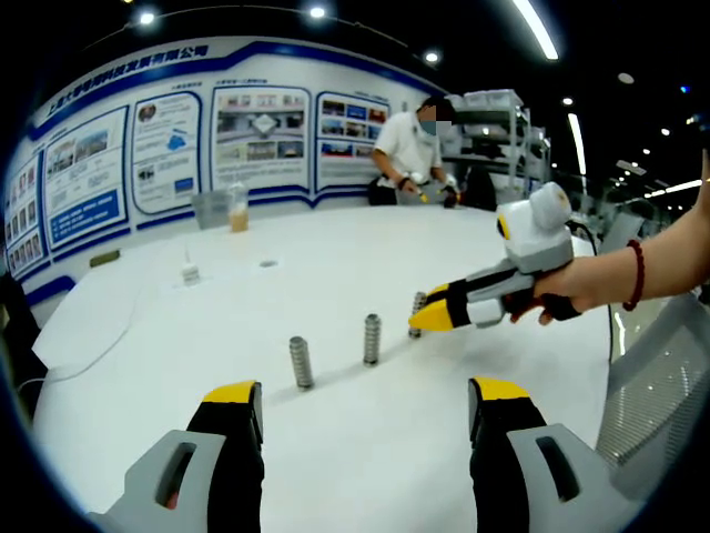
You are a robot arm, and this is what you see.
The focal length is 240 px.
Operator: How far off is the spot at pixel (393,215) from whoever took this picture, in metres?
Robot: around 1.05 m
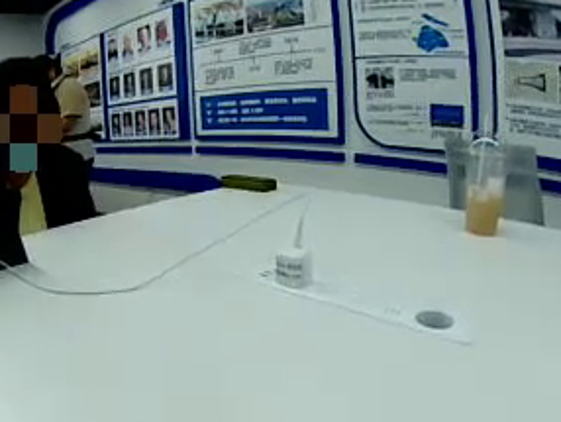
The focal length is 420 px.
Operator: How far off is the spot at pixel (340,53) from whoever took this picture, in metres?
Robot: around 2.21 m
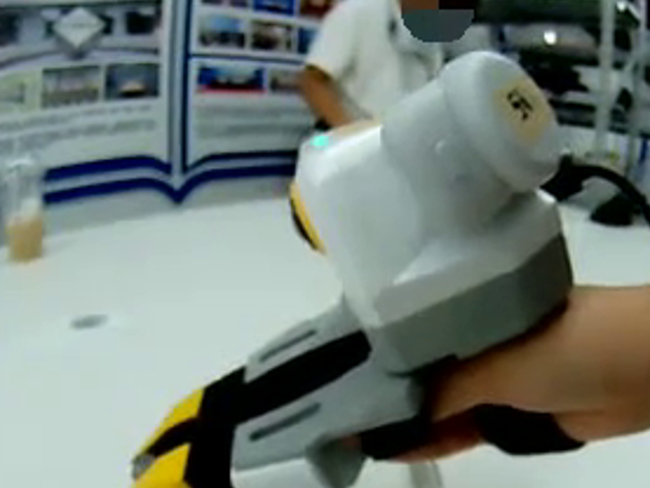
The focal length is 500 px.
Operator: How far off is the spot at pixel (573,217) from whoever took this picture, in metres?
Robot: around 1.39 m
